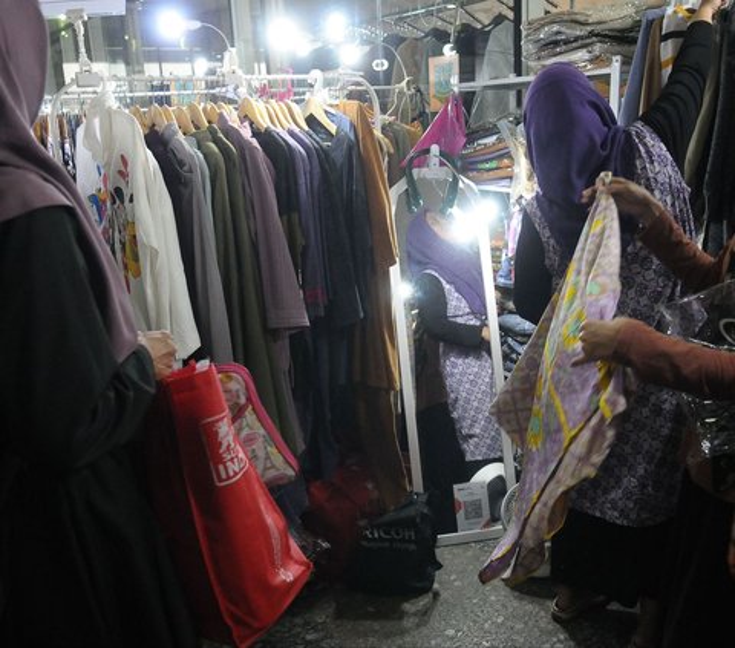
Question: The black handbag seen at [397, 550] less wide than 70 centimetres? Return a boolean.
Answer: True

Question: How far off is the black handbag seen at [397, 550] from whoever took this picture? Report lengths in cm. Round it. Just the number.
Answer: 285

